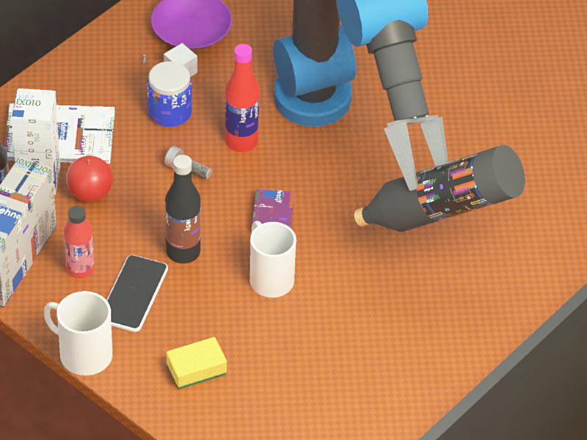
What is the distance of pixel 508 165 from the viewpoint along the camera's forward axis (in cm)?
387.3

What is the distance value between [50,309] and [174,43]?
660 mm

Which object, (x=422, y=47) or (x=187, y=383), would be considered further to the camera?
(x=422, y=47)

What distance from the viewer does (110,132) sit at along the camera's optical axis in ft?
14.317

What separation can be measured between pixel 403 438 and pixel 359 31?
0.670 m

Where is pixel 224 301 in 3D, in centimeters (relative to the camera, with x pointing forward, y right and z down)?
(412.8, -11.8, 14.0)

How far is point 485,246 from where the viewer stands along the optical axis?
13.867 feet

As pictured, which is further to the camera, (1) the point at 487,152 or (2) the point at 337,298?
(2) the point at 337,298

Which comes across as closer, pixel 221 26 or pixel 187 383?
pixel 187 383

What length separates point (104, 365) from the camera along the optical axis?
402.0 centimetres

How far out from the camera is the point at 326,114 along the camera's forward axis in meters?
4.379

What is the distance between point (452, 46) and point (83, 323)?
964 mm

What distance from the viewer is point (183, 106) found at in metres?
4.358

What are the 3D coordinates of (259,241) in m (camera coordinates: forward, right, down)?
(4.124, -0.058, 0.037)

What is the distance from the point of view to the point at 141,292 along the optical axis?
162.43 inches

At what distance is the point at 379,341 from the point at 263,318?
0.662 feet

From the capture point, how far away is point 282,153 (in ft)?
14.292
